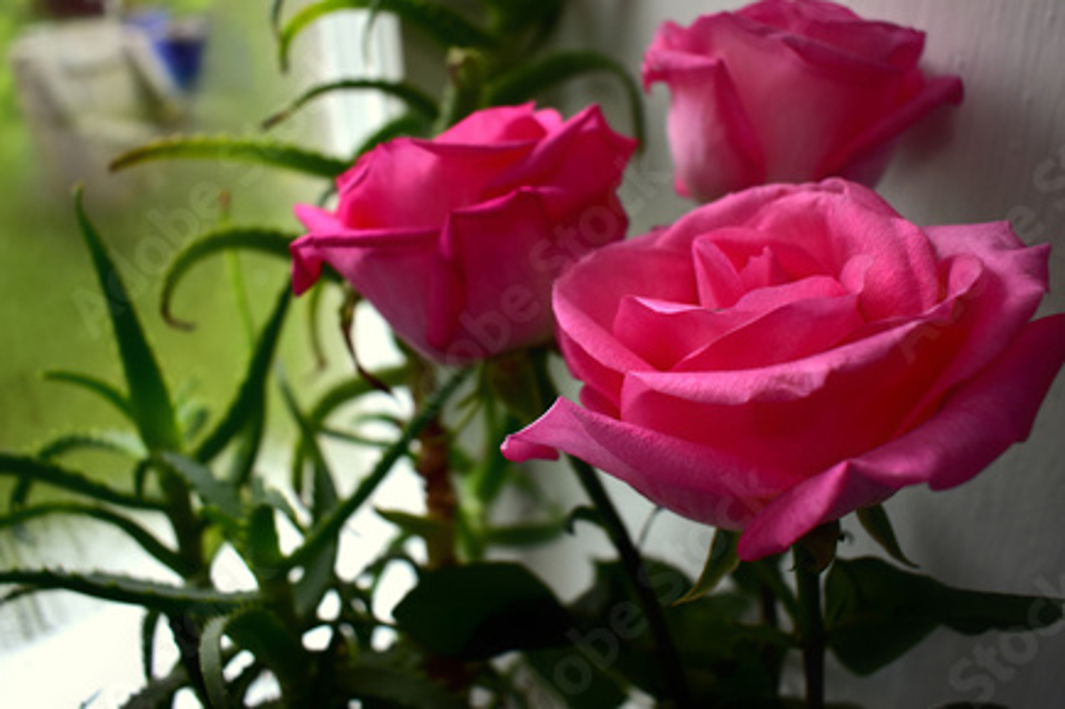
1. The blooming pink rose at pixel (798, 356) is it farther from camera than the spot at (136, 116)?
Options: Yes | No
No
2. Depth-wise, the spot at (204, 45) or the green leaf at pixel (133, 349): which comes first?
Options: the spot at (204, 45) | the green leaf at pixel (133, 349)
the green leaf at pixel (133, 349)
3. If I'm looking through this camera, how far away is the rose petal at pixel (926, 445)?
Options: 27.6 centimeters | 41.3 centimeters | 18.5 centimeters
18.5 centimeters
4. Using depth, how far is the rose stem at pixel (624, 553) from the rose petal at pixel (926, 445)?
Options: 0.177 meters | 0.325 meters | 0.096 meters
0.096 meters
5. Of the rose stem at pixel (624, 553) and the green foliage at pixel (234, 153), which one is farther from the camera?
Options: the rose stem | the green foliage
the green foliage
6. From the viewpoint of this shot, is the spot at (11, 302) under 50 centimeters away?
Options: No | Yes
Yes
